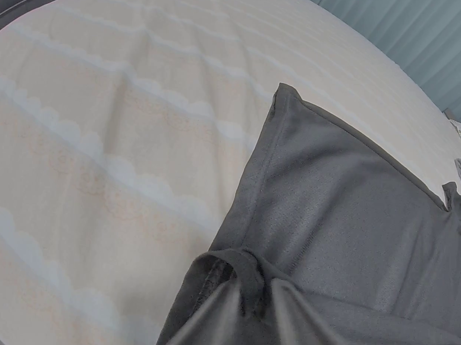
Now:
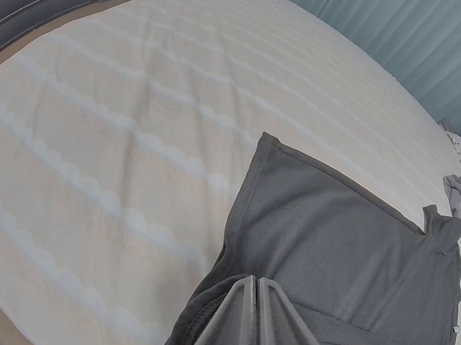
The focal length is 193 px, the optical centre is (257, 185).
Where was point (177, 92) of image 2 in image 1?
[180, 44]
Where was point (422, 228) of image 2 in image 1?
[445, 205]
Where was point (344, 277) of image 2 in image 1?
[383, 250]
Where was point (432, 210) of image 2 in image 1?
[451, 188]
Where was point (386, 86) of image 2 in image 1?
[391, 70]
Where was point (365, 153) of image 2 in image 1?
[383, 123]
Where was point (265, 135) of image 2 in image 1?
[283, 85]
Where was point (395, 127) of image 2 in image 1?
[406, 106]
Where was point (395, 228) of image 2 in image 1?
[423, 201]
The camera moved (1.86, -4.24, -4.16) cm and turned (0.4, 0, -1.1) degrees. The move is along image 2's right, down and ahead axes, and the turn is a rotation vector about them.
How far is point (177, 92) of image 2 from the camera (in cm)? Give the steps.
In image 1: (180, 44)
Lens distortion: too large to triangulate
Estimated depth ≈ 22.8 cm
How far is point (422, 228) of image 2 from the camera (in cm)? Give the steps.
In image 1: (445, 205)
Lens distortion: too large to triangulate
Estimated depth ≈ 32.7 cm
